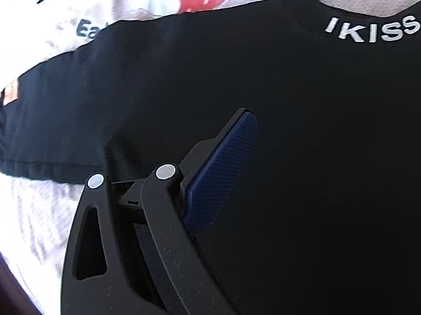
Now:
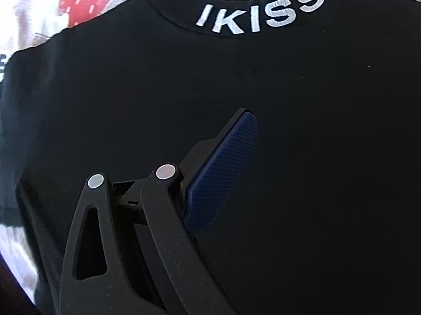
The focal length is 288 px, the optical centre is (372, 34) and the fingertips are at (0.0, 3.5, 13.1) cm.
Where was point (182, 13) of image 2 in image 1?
[313, 20]
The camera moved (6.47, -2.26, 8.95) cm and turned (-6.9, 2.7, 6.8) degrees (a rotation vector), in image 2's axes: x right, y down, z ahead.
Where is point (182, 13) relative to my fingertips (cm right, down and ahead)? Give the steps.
In image 1: (313, 20)
Lens distortion: too large to triangulate
Depth ~ 17.2 cm
Right of the camera ~ -13.5 cm
Down from the camera ~ -1.5 cm
From the fingertips = (right, down, depth) - fingertips = (-13.5, -1.5, 17.2) - (0.0, 3.5, 13.1) = (-13.5, -5.0, 4.1) cm
Between the fingers? no
